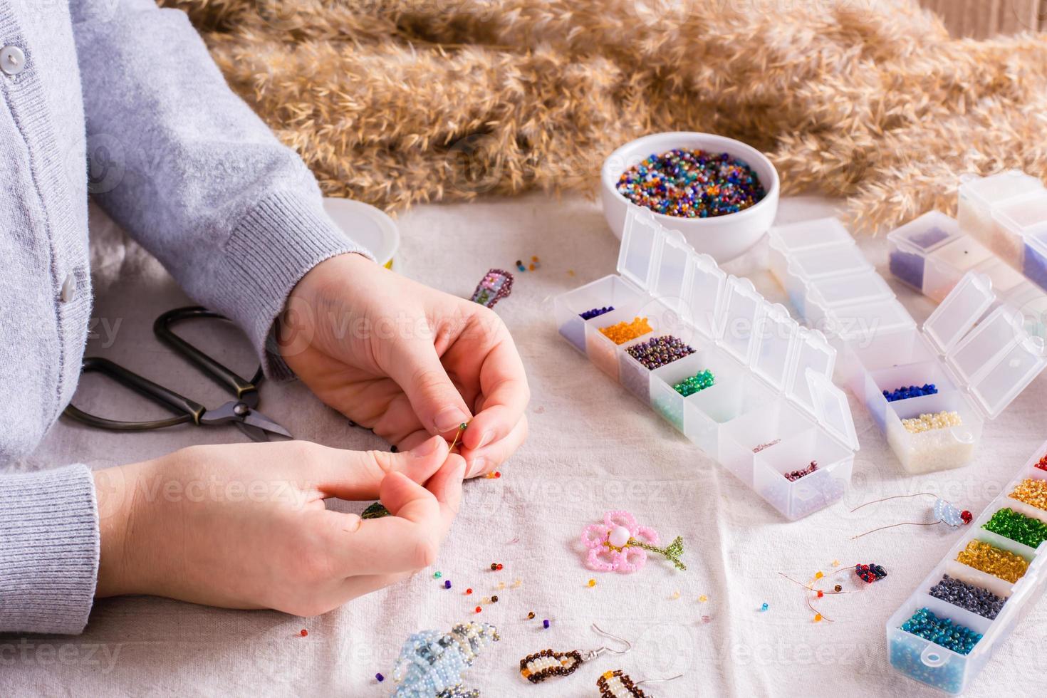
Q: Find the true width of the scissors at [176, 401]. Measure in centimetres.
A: 5.1 cm
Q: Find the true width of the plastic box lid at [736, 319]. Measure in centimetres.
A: 2.9 cm
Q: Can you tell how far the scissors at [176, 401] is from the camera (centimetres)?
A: 62.3 cm
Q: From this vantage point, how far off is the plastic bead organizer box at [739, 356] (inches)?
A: 25.0 in
